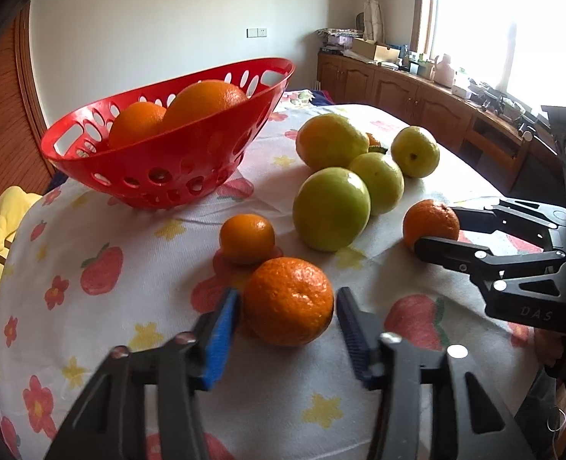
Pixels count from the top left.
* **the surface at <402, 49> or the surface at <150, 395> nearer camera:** The surface at <150, 395>.
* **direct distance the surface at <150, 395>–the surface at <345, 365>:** 11.1 centimeters.
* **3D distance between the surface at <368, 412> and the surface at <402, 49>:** 203.0 centimeters.
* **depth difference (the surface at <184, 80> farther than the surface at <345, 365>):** 13.8 centimeters.
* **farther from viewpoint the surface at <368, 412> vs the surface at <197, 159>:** The surface at <197, 159>.
